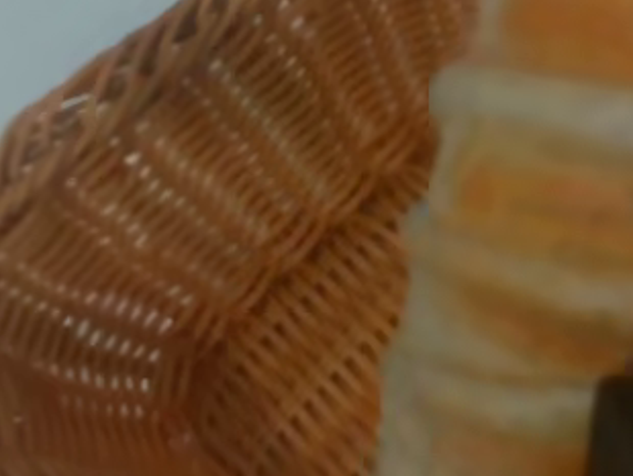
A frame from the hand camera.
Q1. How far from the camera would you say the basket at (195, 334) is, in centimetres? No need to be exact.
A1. 37

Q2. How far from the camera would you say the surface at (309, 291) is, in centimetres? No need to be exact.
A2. 37

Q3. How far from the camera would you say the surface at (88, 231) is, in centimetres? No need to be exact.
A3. 35

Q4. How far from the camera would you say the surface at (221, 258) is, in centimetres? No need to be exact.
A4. 37

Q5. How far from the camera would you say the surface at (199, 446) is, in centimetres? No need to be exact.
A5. 37

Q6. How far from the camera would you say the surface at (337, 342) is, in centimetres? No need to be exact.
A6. 37

